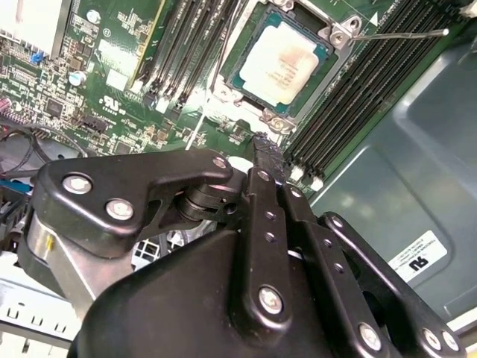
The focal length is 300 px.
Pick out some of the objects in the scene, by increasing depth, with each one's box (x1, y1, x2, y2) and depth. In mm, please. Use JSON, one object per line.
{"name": "black memory slot", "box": [139, 0, 193, 81], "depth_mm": 188}
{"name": "black memory slot", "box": [166, 0, 233, 97], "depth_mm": 189}
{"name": "black memory slot", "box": [154, 0, 203, 88], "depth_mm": 192}
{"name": "black memory slot", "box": [159, 0, 211, 89], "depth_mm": 196}
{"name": "metal CPU socket", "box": [230, 10, 331, 114], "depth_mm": 196}
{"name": "black memory slot", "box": [305, 9, 432, 163], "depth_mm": 197}
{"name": "black memory slot", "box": [309, 16, 442, 167], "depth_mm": 199}
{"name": "black memory slot", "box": [294, 11, 419, 157], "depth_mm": 209}
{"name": "black memory slot", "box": [178, 9, 233, 104], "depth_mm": 210}
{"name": "green motherboard", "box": [0, 0, 406, 157], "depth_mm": 213}
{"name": "black memory slot", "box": [285, 0, 418, 157], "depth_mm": 233}

